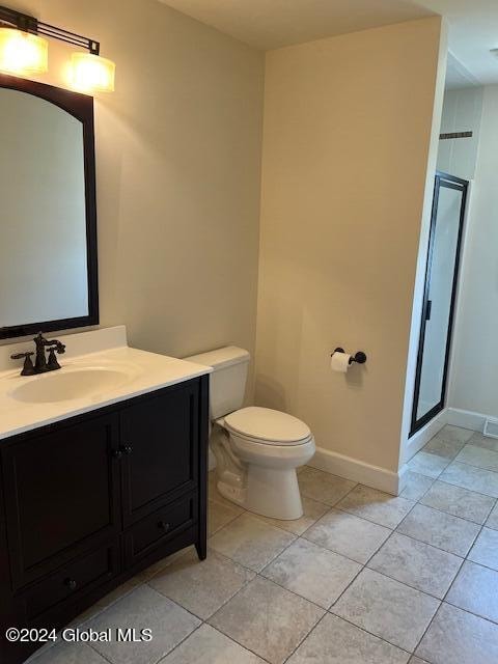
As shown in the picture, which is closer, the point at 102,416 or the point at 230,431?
the point at 102,416

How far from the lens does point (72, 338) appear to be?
2.08 m

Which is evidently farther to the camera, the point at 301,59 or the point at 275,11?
the point at 301,59

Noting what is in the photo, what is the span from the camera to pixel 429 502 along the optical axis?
267 centimetres

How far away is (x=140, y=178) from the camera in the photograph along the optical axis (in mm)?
2277

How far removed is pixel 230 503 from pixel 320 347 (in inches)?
39.2

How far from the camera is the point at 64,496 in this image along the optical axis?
1.59 meters

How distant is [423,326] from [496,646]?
170cm

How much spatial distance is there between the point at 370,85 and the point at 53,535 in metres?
2.41

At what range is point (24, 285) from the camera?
1914mm

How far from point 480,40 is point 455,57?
257 mm

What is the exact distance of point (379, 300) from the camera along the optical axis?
265 centimetres

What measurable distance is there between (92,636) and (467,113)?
350cm

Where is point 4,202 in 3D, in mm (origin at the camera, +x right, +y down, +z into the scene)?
(-880, -465, 1815)

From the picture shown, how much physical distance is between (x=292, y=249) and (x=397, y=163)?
75 cm

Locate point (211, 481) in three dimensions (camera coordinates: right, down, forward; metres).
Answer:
(-0.21, 0.84, 2.83)

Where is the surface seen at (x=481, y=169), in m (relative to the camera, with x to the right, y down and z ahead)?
(1.55, -1.08, 3.35)

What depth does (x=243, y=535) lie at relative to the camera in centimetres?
235

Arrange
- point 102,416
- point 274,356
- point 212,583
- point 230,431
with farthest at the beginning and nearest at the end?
point 274,356, point 230,431, point 212,583, point 102,416

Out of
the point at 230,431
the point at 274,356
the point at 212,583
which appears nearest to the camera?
the point at 212,583

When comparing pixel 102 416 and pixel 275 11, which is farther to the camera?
pixel 275 11

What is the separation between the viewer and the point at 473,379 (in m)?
3.62

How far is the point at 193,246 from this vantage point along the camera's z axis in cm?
260
